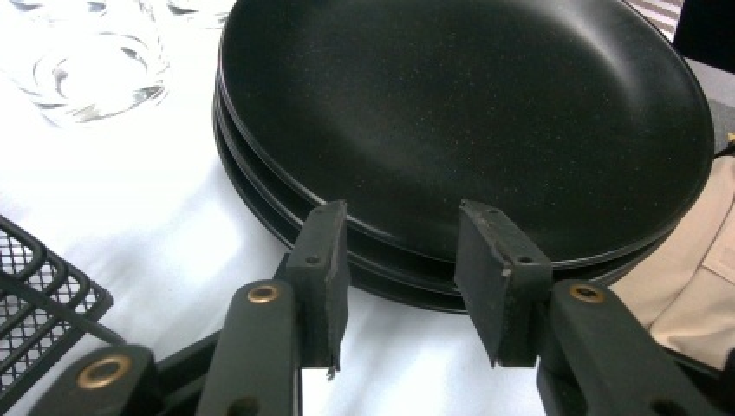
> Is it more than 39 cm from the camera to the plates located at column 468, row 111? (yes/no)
no
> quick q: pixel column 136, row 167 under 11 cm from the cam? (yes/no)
no
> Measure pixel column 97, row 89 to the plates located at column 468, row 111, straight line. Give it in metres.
Roughly 0.183 m.
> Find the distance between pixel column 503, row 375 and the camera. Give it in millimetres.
It's roughly 141 mm from the lens.
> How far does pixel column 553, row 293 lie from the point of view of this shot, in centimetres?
I'd estimate 6.8 cm.
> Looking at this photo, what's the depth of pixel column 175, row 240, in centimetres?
15.4 cm.
